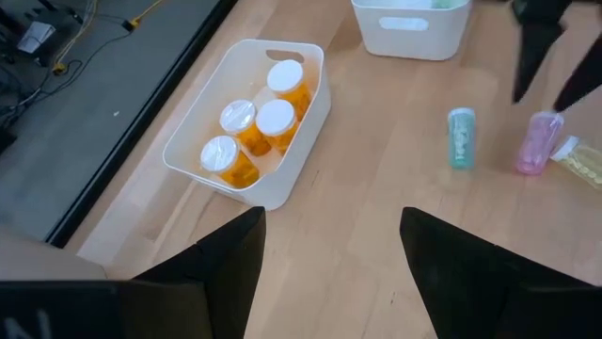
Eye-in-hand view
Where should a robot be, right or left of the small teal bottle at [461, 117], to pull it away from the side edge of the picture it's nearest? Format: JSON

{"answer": "left"}

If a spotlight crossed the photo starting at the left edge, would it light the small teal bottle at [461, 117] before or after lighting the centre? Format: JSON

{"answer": "after"}

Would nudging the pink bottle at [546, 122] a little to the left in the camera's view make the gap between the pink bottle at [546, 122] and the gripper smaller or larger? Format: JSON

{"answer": "smaller"}

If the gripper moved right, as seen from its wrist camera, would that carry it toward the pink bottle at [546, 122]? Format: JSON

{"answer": "yes"}

